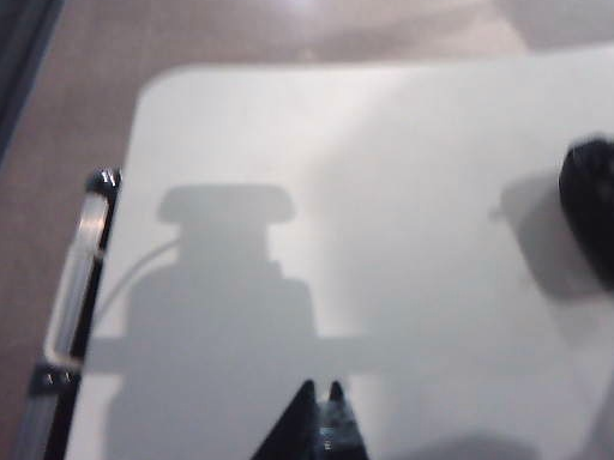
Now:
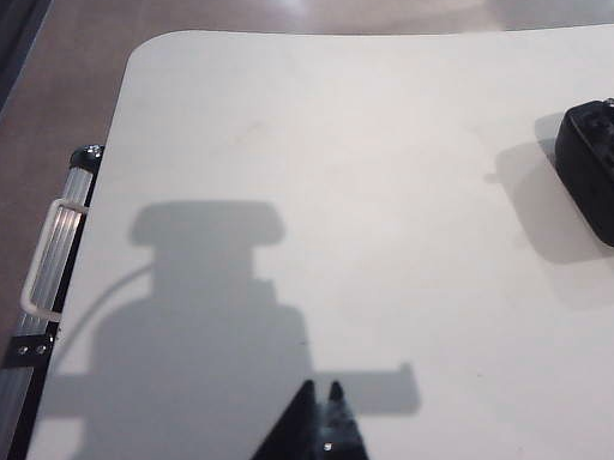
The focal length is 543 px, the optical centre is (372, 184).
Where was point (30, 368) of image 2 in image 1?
[55, 396]
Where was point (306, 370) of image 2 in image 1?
hidden
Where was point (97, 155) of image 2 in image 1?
[114, 181]
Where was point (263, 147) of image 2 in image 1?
[274, 189]
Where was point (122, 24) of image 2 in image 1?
[132, 32]
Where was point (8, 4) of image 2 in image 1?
[19, 17]
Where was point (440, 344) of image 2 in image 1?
[449, 390]
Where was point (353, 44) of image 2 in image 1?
[358, 75]
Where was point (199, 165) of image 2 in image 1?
[213, 210]
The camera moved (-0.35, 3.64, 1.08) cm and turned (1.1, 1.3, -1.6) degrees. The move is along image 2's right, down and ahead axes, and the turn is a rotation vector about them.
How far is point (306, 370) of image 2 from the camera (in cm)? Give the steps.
In image 1: hidden, so can't triangulate
Depth ≈ 28.1 cm
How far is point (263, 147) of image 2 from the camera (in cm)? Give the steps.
In image 1: (274, 189)
Lens distortion: small
Without the rotation = (274, 189) rotated by (-1.1, -1.3, 1.6) degrees = (261, 197)
Parallax in y = 197 − 147 = 50 px
Pixels from centre = 197 − 184 = 13 px
Depth = (focal length × move down − pixels from centre × move ahead) ÷ parallax = (543 × 3.64 − 13 × 1.08) ÷ 50 = (1976.52 − 14.04) ÷ 50 = 1962.48 ÷ 50 = 39.2 cm
